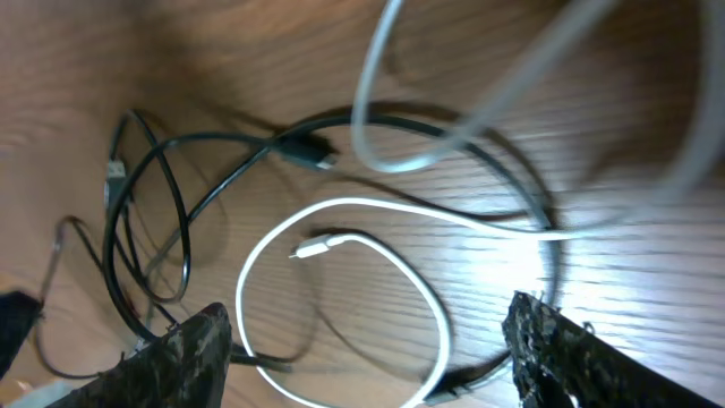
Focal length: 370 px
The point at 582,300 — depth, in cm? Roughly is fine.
Roughly 13cm from the viewpoint.

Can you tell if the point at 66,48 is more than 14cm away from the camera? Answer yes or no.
yes

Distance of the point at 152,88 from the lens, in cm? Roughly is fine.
23cm from the camera.

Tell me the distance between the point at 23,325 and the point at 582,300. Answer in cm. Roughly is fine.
It comes to 25cm.

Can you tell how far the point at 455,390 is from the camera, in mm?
Its depth is about 171mm.

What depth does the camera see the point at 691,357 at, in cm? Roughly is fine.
Roughly 11cm.

